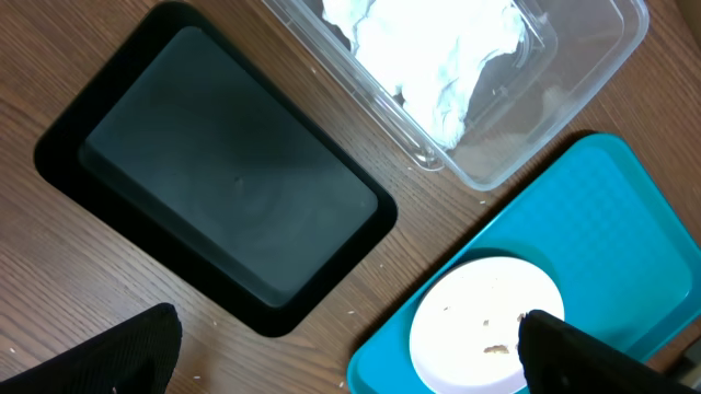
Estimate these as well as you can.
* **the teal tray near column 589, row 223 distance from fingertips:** 42.6 centimetres.
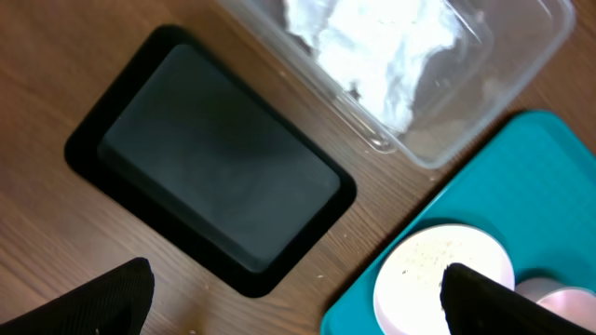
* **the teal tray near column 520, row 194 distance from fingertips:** 41.5 centimetres.
